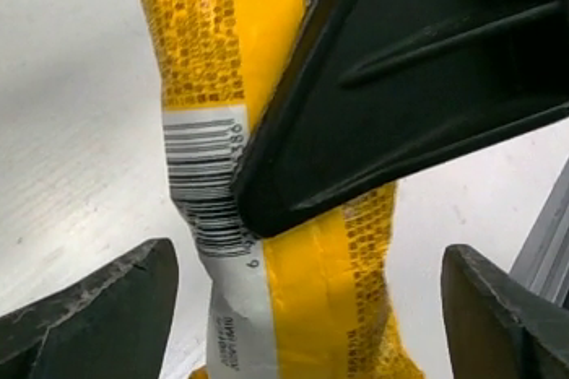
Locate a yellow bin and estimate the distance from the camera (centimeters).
No yellow bin visible
